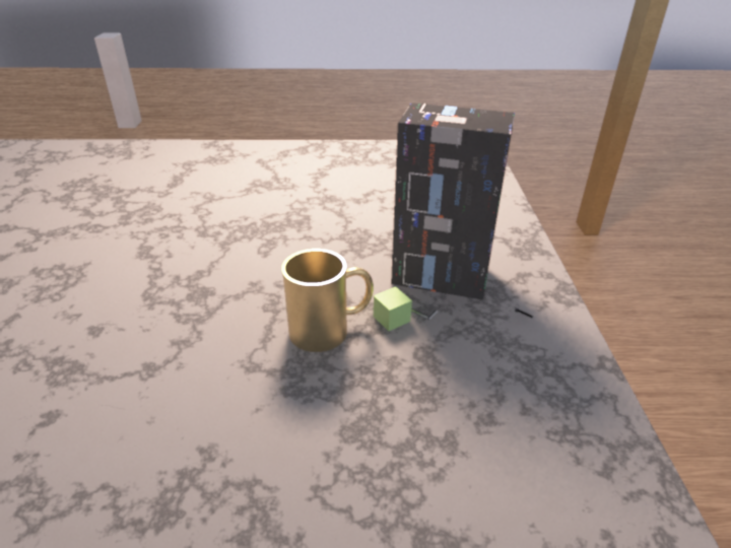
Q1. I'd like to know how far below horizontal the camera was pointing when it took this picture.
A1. approximately 35 deg

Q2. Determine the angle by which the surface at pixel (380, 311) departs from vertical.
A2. approximately 1 deg

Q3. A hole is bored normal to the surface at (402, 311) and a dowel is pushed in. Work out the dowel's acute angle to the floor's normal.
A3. approximately 89 deg

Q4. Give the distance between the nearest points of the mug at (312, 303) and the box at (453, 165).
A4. approximately 84mm

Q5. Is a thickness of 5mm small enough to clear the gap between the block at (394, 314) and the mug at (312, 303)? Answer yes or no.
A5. yes

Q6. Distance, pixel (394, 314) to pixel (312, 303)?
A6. approximately 119mm

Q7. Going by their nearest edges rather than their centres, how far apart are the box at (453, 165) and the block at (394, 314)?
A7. approximately 50mm

